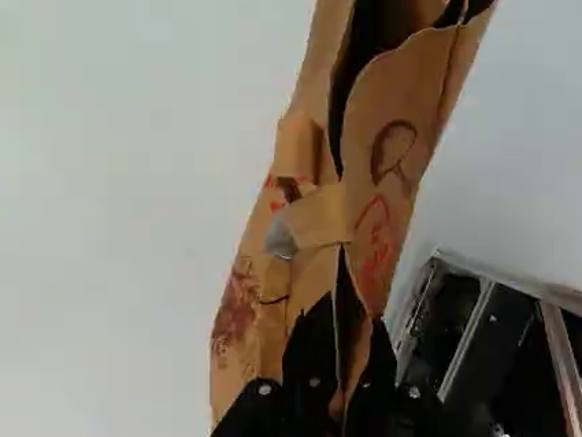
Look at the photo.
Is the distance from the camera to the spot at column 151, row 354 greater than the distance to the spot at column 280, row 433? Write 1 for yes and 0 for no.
1
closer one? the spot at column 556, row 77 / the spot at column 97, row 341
the spot at column 556, row 77
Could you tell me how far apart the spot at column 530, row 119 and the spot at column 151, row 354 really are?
950 mm
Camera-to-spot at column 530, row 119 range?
632 mm
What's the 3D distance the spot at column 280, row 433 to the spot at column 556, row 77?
835 mm
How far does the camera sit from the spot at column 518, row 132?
635 mm
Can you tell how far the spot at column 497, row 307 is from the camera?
337 mm
